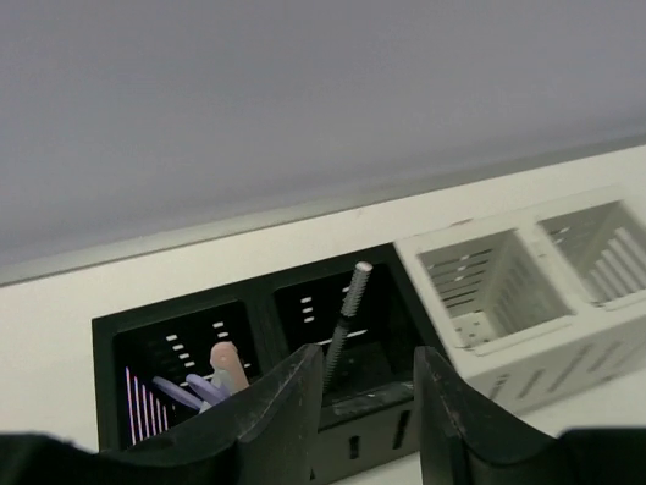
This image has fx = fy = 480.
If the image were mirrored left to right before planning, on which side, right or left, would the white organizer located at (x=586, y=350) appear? left
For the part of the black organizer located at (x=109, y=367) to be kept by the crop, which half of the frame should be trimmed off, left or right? right
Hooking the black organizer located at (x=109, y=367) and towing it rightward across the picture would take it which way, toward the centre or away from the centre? toward the centre
